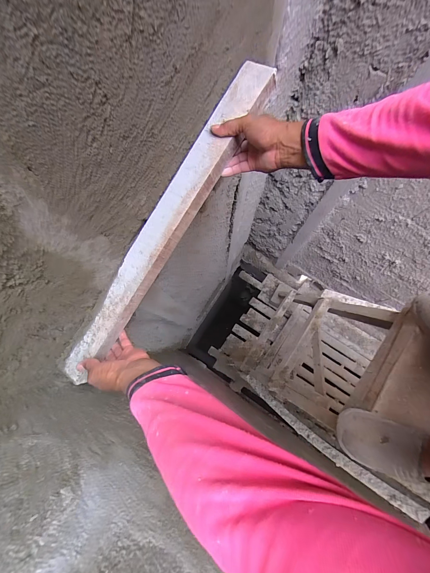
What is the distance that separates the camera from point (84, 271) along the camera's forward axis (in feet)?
1.25

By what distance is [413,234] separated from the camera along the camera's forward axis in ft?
3.43

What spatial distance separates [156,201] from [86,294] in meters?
0.20

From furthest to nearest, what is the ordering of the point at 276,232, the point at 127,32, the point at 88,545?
the point at 276,232 → the point at 88,545 → the point at 127,32

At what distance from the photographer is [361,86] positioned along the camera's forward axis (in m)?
0.73

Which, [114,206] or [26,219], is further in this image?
[114,206]

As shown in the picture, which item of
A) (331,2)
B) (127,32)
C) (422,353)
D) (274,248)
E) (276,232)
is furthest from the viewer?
(274,248)

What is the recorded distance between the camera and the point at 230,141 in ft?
1.39

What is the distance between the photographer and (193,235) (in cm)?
82.0

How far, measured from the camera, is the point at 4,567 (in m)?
0.21

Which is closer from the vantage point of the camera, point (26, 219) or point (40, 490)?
point (26, 219)

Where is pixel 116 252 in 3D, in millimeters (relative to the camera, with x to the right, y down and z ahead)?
(-167, -58, 425)

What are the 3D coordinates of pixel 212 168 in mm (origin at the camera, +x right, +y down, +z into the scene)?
(-4, -201, 430)

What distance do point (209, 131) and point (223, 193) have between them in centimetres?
38.8

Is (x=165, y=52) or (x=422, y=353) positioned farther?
(x=422, y=353)

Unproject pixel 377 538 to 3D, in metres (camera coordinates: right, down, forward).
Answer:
(0.081, 0.126, 0.125)

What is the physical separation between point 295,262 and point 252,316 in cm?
52.4

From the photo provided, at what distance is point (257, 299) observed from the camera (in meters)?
1.98

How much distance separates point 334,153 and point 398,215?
90.3 centimetres

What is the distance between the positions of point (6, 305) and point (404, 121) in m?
0.49

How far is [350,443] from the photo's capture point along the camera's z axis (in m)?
0.50

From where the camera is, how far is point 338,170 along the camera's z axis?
0.35 meters

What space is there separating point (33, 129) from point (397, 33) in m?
0.85
